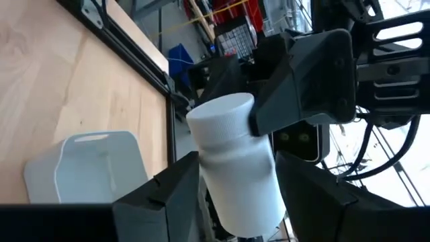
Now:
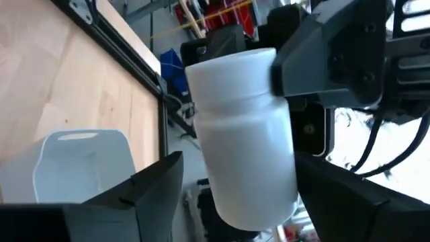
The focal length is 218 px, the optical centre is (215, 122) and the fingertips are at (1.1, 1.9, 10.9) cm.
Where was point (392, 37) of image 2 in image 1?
[366, 62]
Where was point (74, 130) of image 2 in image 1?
[89, 133]
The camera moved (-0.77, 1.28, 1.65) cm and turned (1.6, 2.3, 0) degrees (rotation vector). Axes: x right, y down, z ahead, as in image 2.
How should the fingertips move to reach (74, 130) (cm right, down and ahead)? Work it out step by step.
Same point in image 1: (89, 133)
Lens distortion: small
With the camera's turn undone = (89, 133) rotated by (-1.6, -2.3, 0) degrees = (77, 139)
Parallax in y = 139 - 130 = 9 px, too small to triangulate
Depth by eye ~ 27.4 cm
Right of the camera ~ -17.9 cm
Down from the camera ~ 1.1 cm
From the fingertips = (right, down, depth) - fingertips = (-17.9, 1.1, 27.4) - (1.1, 1.9, 10.9) = (-19.0, -0.8, 16.5) cm
Would the fingertips close on that exact spot? no
